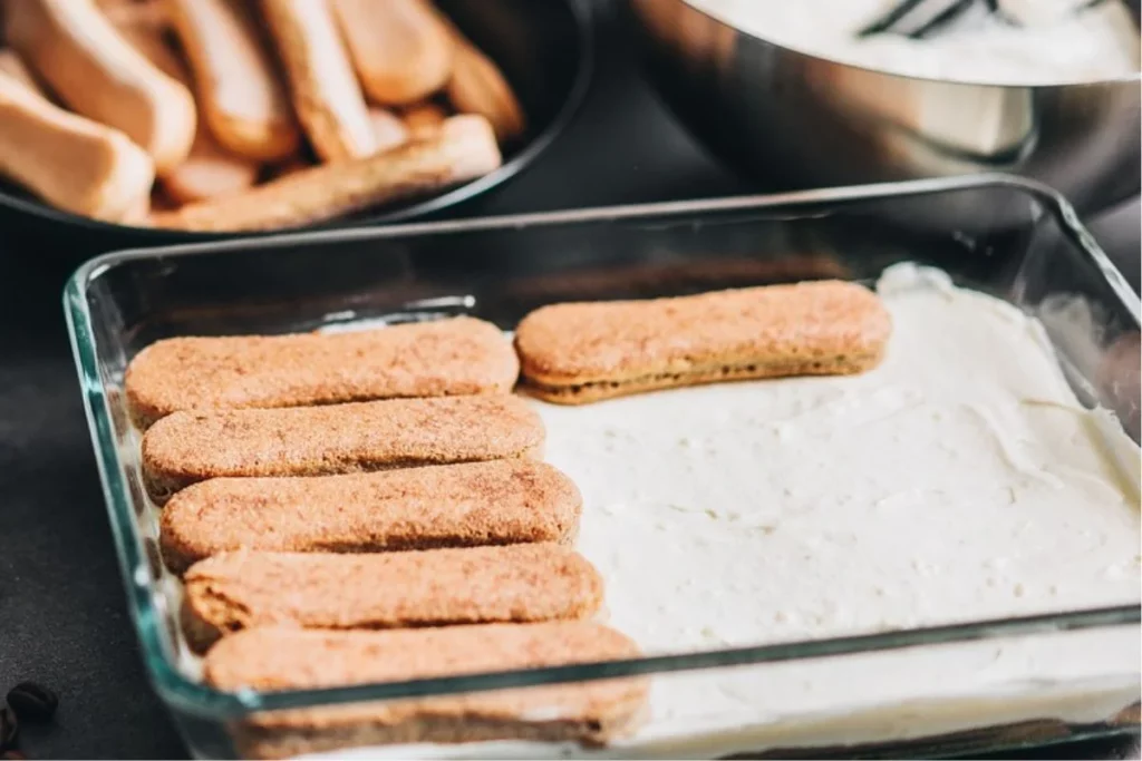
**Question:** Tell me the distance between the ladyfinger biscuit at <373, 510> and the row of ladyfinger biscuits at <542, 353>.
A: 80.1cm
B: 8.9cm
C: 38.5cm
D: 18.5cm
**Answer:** B

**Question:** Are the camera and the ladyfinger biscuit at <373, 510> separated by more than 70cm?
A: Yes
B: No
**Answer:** B

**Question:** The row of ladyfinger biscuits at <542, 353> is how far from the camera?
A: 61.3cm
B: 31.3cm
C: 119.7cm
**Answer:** A

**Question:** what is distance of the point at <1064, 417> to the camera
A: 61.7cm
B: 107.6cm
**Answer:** A

